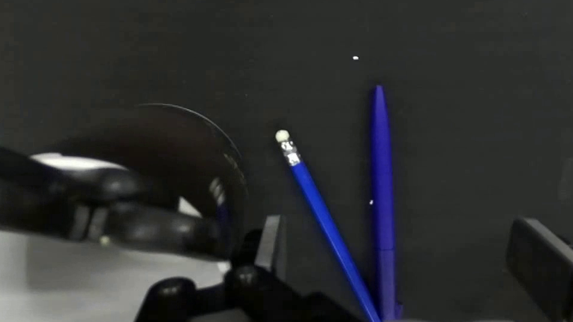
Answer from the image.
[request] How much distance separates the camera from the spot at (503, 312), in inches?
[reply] It's roughly 9.9 in from the lens.
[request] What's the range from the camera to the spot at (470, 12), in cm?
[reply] Roughly 20.0 cm.
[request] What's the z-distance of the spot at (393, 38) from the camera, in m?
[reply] About 0.202 m.
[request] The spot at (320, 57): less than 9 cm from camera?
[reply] no
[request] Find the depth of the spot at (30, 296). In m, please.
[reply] The camera is 0.149 m from the spot at (30, 296).
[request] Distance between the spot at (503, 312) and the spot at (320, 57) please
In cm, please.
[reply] That's roughly 19.7 cm.
